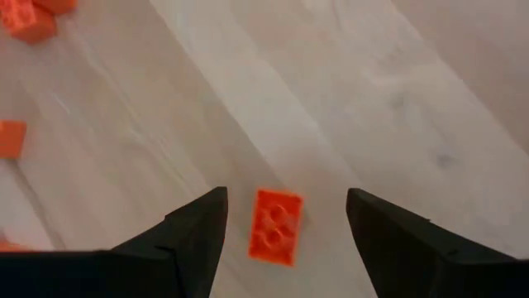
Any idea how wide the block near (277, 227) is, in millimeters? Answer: 31
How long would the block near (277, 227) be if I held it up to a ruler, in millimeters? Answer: 45
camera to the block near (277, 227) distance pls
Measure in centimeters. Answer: 17.1
